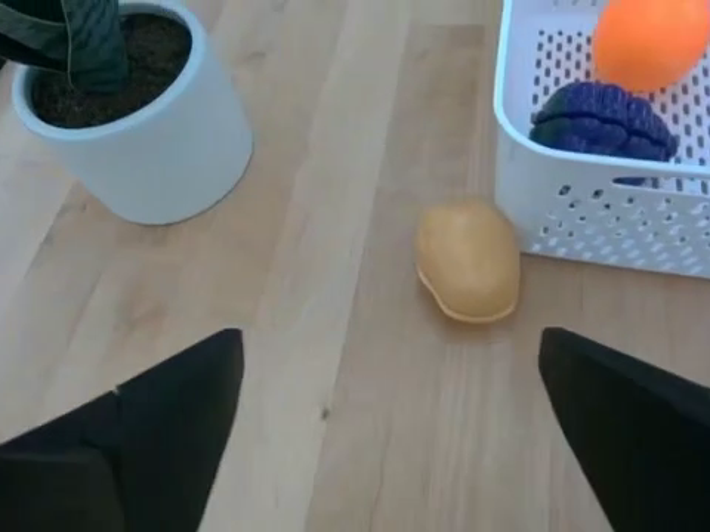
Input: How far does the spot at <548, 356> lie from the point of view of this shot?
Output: 10.5 cm
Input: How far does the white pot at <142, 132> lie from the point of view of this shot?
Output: 21.5 cm
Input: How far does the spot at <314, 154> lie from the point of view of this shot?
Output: 28.0 cm
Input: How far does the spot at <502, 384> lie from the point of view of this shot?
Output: 20.8 cm
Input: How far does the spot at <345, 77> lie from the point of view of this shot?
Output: 30.4 cm
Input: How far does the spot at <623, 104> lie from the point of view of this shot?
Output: 20.9 cm
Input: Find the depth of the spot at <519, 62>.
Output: 28.4 cm
